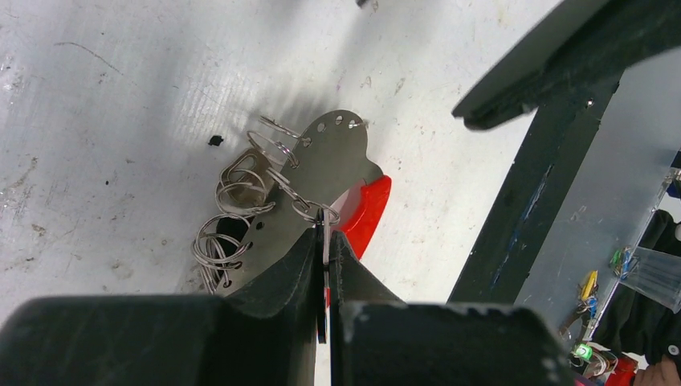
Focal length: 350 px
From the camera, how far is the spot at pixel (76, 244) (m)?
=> 0.132 m
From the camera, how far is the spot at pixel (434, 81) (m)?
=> 0.214 m
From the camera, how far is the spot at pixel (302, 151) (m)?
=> 0.151 m
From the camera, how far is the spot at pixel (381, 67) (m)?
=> 0.187 m
